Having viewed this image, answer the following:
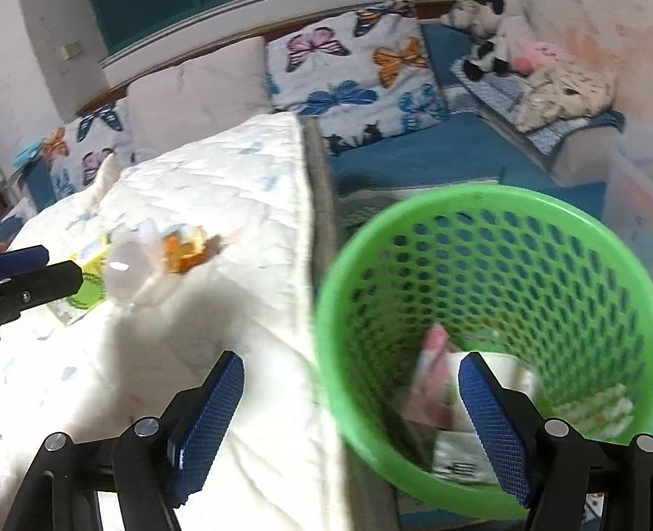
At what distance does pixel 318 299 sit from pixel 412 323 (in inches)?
6.39

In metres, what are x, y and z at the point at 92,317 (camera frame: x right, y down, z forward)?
(-0.252, 0.055, 0.308)

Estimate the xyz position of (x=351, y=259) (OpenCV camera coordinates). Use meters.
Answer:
(0.019, -0.005, 0.264)

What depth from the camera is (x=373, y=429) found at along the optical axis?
180mm

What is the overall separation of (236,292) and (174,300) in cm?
6.5

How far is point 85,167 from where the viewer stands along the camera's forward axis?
1132mm

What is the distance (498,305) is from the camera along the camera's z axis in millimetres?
368

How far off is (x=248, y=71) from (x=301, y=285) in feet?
3.469

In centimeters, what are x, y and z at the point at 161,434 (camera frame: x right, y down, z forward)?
(-4.1, 4.1, 7.1)

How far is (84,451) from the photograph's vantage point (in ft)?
0.213

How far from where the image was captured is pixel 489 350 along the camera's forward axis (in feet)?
1.373

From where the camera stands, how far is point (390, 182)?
91.4 cm

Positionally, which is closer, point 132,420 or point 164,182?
point 132,420

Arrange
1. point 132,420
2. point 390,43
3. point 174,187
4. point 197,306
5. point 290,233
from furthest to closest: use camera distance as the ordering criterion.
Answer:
point 390,43
point 174,187
point 290,233
point 197,306
point 132,420

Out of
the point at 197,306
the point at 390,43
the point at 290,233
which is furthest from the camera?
the point at 390,43

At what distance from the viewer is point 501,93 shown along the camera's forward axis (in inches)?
35.68

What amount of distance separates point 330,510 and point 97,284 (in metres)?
0.305

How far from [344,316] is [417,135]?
3.329 ft

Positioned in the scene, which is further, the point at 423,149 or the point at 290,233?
the point at 423,149

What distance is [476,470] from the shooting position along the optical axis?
8.80 inches

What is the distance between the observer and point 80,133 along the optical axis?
3.531ft

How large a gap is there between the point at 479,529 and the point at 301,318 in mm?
383

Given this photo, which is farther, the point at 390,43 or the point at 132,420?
the point at 390,43
